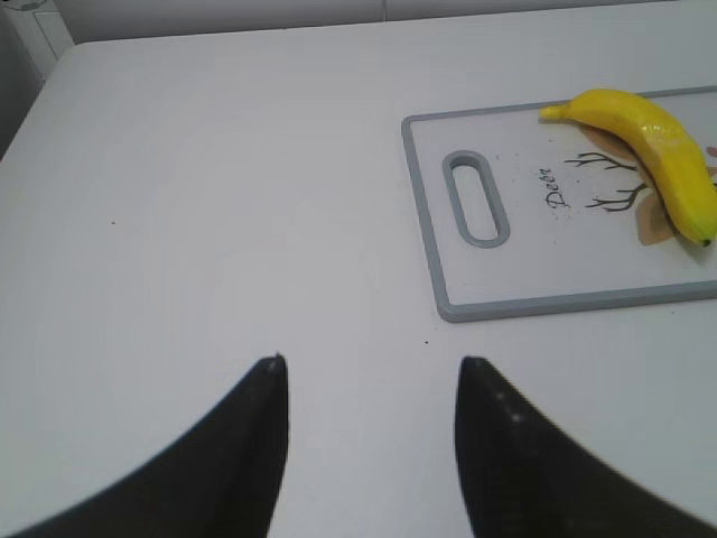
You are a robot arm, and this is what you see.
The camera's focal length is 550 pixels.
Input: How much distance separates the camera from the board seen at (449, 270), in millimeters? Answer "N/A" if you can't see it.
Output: 410 millimeters
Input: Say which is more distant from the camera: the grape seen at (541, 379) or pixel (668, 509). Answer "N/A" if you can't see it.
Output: N/A
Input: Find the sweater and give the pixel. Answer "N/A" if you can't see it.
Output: N/A
